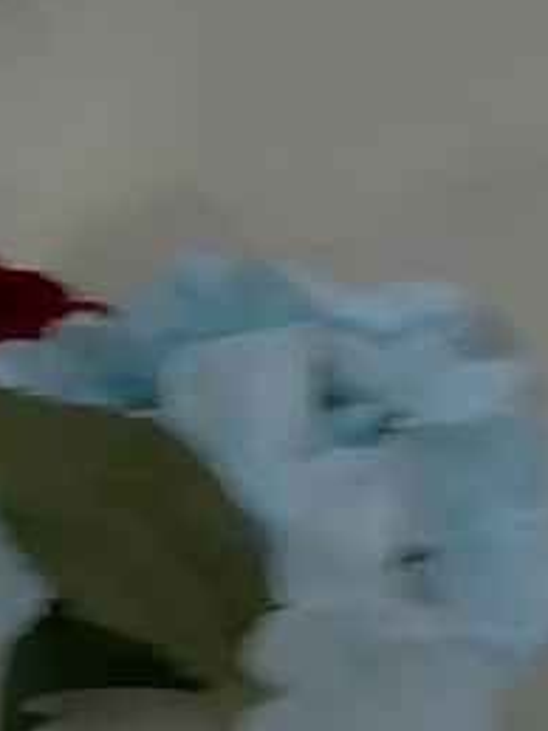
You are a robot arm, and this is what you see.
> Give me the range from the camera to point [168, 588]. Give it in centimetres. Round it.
22 cm
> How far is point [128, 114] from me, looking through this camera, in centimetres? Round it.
36 cm
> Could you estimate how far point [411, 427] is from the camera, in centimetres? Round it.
21 cm
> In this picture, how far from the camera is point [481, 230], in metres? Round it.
0.27 m
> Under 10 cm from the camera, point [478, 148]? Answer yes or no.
no
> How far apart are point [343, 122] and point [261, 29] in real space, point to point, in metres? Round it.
0.04 m
